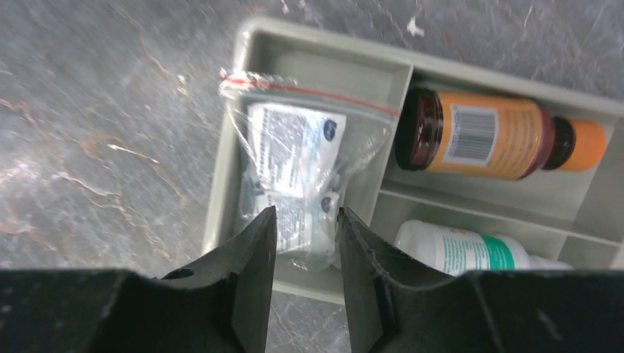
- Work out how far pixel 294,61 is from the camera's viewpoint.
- 7.4 inches.
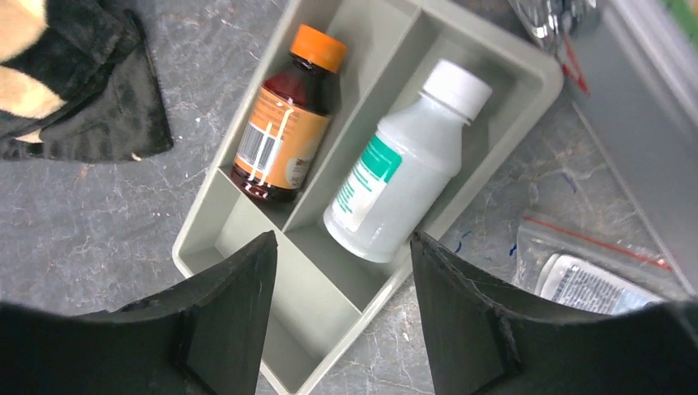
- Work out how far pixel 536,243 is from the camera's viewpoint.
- 6.8 inches.
